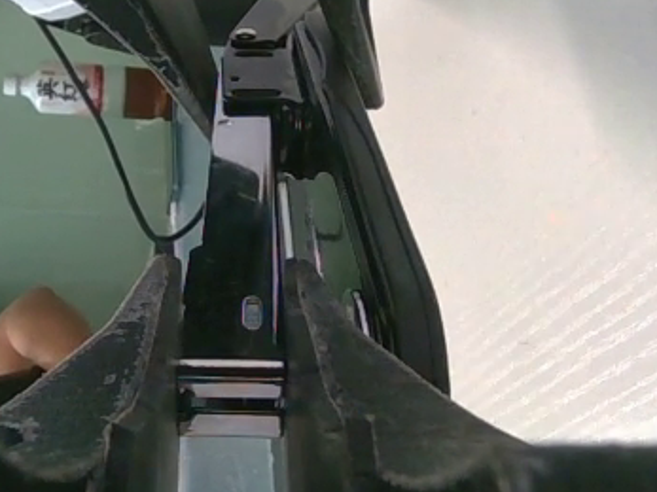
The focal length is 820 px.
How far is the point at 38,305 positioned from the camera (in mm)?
1159

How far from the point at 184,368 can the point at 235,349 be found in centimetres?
1.3

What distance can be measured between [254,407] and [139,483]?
5.4cm

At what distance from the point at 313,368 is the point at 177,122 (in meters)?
0.94

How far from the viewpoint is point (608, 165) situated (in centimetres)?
22.4

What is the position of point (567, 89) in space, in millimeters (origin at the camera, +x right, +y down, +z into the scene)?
(69, -46, 243)

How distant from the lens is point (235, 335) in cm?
13.6

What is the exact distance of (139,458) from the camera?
0.07m

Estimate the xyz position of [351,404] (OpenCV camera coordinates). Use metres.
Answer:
(0.002, 0.016, 0.085)

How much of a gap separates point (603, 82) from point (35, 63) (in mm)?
1021

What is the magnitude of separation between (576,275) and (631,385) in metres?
0.04

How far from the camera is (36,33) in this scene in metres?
1.06

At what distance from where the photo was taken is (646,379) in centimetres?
21.1

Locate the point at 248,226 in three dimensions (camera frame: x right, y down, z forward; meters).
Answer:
(-0.016, -0.004, 0.155)

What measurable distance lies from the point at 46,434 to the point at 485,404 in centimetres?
22.9

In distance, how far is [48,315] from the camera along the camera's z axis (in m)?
1.14

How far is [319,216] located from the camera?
0.574 feet

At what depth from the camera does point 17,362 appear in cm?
113.4
